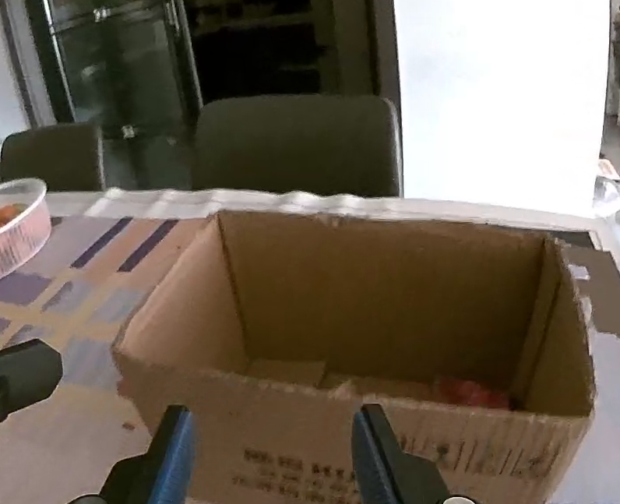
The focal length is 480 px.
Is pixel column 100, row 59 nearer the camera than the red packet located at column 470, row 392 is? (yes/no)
No
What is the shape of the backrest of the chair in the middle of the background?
The backrest is roughly rectangular with rounded upper corners.
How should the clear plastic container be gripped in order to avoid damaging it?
It should be gripped gently, as its thin plastic wall could bend or crack under pressure.
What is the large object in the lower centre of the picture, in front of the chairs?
An open cardboard box.
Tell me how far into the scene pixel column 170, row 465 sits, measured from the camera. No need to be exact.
87mm
